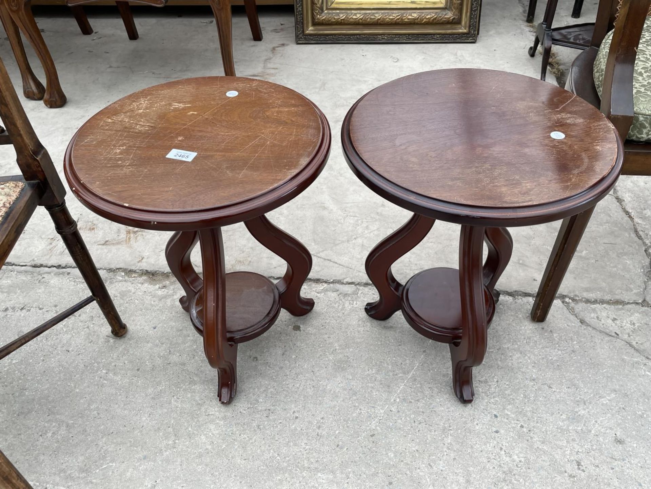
what depth is the lower tier round shelf at <243, 306> at
Give it in metres. Tell me briefly.
1.42 meters, roughly.
2 meters — is the tapered chair leg at <86, 265> closer than that to the camera?
Yes
What's the depth to pixel <85, 370>? Give it in metres. Tell me briefly.
Somewhere near 1.40 meters.
Depth reading at pixel <521, 331>? Give it in metres. Tell me briefly.
Estimated at 1.44 meters.
What's the distance from my viewpoint to pixel <589, 250>? Give it in metres. Tell me briefly.
Its depth is about 1.62 meters.
How far off is pixel <356, 348> from whoever took this picture? Give it in metres. Tell me briefly.
It's about 1.42 meters away.
